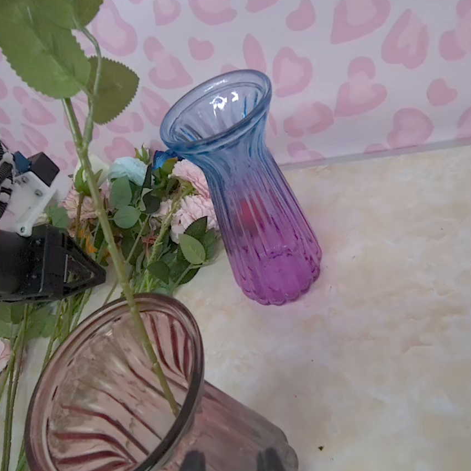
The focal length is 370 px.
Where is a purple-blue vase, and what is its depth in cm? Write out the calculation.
Pixel: (270, 237)
Edge pixels: (207, 81), (274, 304)
Apparent size = √((274 − 207)² + (304 − 81)²) = 233 px
Physical size ≈ 22.6 cm
Distance = focal length × physical size ÷ apparent size = 370 × 22.6 ÷ 233 = 35.9 cm
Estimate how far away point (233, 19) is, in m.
0.483
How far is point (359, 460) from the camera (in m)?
0.309
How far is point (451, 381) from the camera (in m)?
0.319
